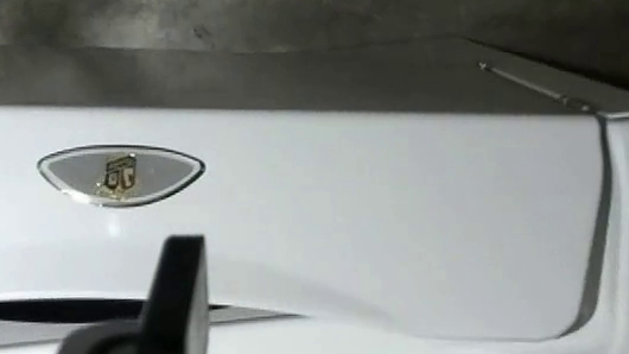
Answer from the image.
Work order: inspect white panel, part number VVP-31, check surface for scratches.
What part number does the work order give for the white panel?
The work order gives the part number as VVP-31.

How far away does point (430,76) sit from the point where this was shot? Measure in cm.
71.1 centimetres

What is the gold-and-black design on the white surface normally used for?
Showing a brand or maker

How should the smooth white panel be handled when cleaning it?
Wipe it gently with a soft cloth so the finish does not get scratched.

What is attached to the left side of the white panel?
A pointed oval emblem

